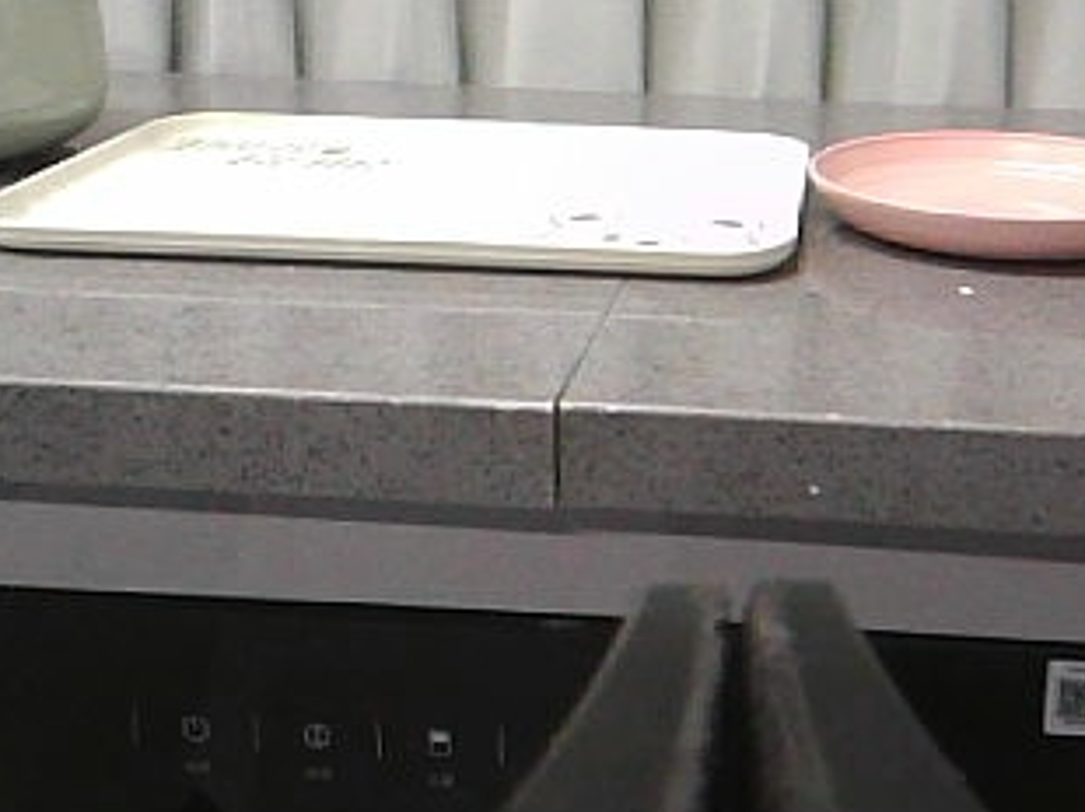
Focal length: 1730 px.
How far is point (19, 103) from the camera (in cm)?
90.6
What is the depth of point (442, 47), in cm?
124.3
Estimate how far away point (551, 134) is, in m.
1.03
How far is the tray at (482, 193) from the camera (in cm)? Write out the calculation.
Actual size ≈ 38.0 cm
Edge pixels: (30, 176), (800, 205)
Apparent size = √((800 - 30)² + (205 - 176)²) = 771 px
Depth = focal length · actual size / apparent size = 1730 · 38.0 / 771 = 85.3 cm
